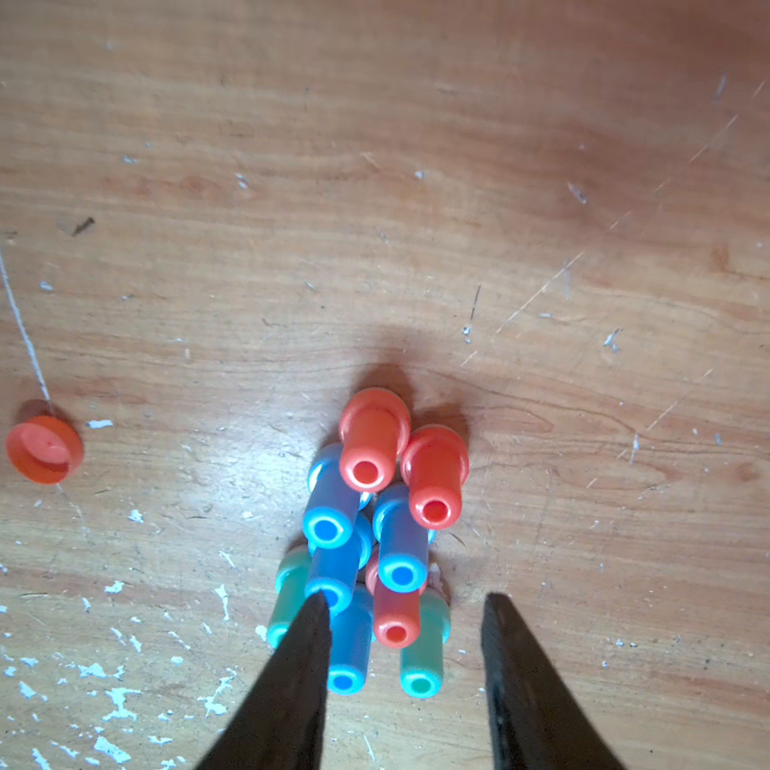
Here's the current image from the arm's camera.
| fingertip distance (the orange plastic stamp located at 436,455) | 6.4 cm |
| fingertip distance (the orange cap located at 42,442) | 17.4 cm |
